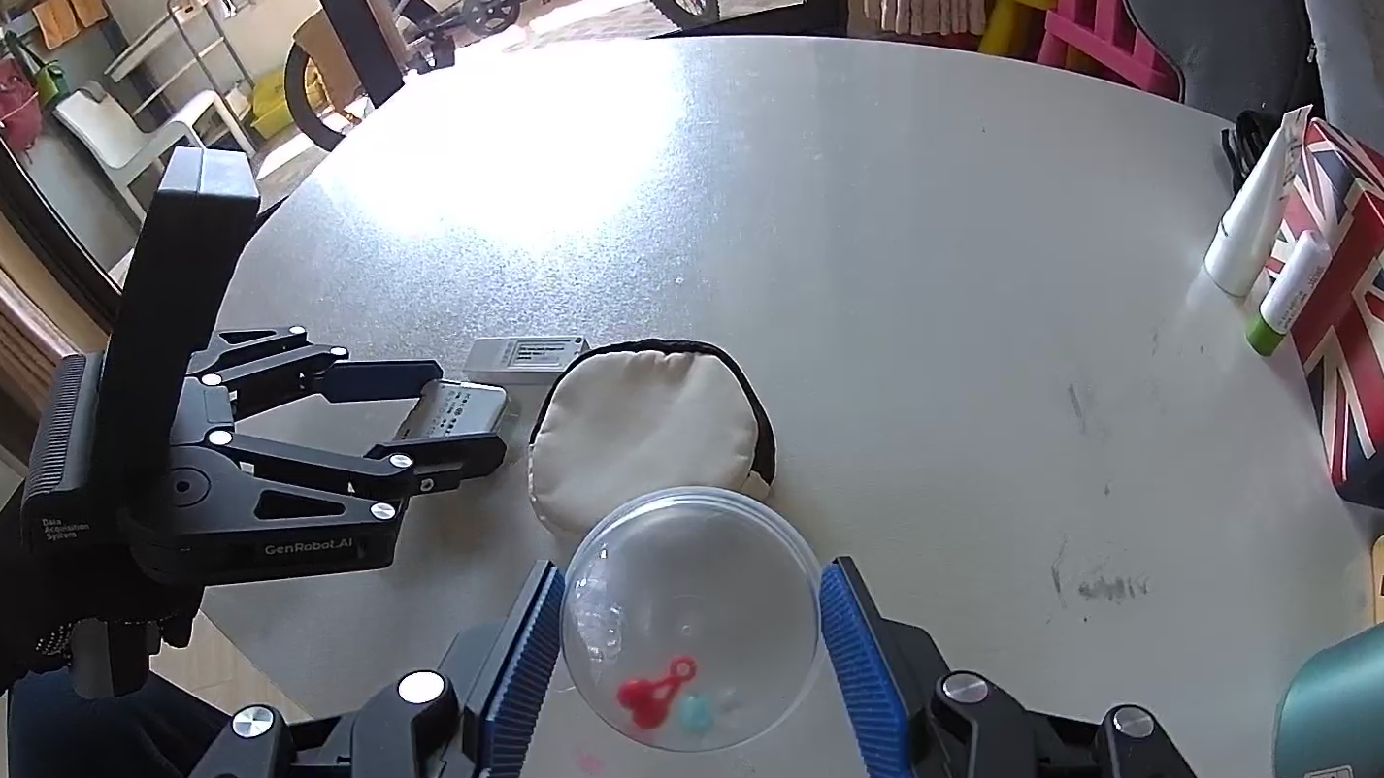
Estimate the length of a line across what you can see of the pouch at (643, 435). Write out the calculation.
Actual size ≈ 8.3 cm
Endpoints: (527, 473), (757, 398)
Apparent size = √((757 − 527)² + (473 − 398)²) = 242 px
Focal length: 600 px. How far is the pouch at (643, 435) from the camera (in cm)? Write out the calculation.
Distance from the camera = focal length × actual size ÷ apparent size = 600 × 8.3 ÷ 242 = 20.6 cm
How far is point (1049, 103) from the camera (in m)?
0.31
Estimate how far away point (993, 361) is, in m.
0.21
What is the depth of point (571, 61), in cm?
45.3
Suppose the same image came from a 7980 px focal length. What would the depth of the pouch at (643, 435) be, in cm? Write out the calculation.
Distance from the camera = focal length × actual size ÷ apparent size = 7980 × 8.3 ÷ 242 = 273.7 cm
